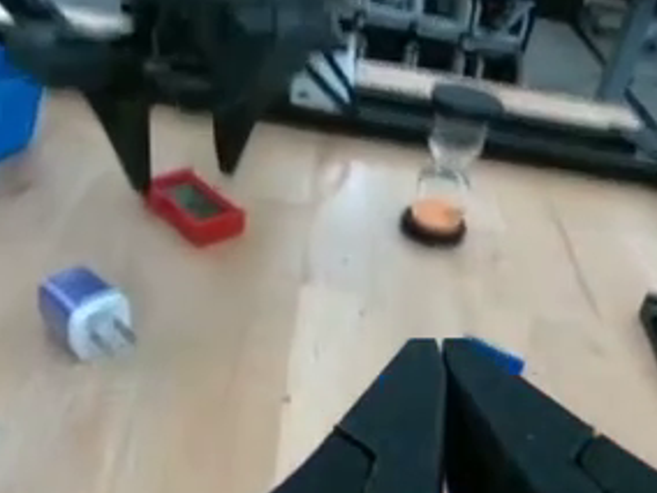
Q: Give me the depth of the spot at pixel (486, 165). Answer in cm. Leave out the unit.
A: 62.0
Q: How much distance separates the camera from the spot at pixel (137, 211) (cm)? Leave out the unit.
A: 47.9
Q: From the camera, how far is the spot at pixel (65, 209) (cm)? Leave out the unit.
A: 46.9
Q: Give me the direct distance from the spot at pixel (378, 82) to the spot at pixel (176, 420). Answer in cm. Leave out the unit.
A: 46.6
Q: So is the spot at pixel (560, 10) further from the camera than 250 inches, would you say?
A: No
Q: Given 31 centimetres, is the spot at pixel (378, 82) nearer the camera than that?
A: No
